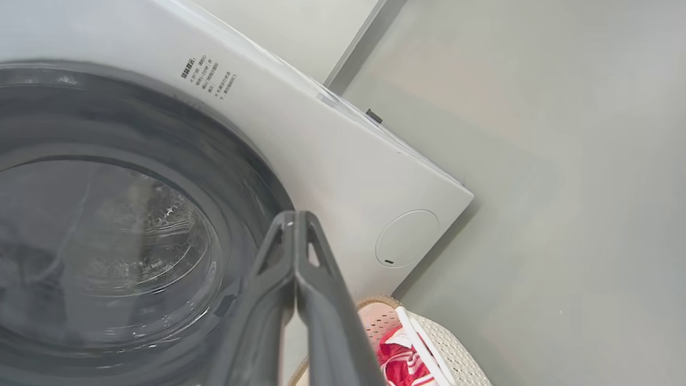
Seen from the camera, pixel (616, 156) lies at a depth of 0.476 metres.
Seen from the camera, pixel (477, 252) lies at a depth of 0.565 metres.
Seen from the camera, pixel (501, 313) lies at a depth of 0.498 metres.
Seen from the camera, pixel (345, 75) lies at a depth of 1.072 metres.
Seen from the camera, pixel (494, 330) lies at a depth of 0.495 metres.
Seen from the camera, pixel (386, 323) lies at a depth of 0.490 metres.
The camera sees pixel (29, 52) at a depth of 0.277 metres.
